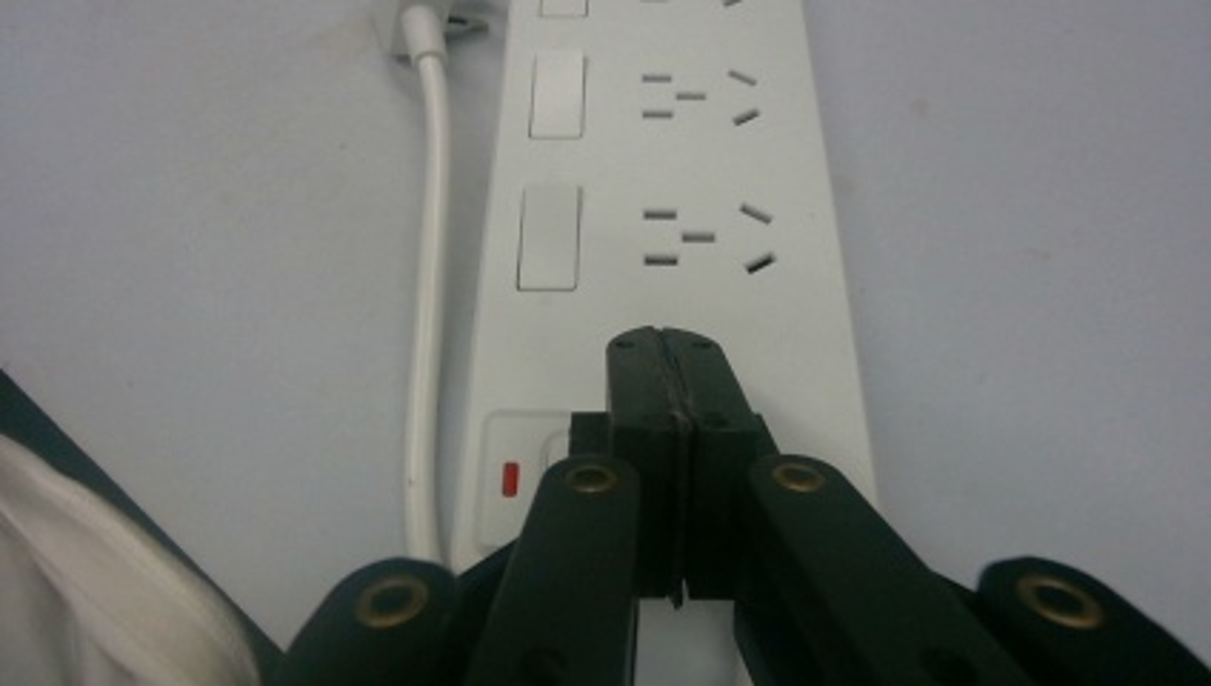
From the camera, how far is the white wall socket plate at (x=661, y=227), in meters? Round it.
0.15 meters

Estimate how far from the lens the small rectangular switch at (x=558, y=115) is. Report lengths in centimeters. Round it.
16 centimeters

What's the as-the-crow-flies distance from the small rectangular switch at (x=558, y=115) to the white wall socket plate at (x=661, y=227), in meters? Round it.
0.04 meters

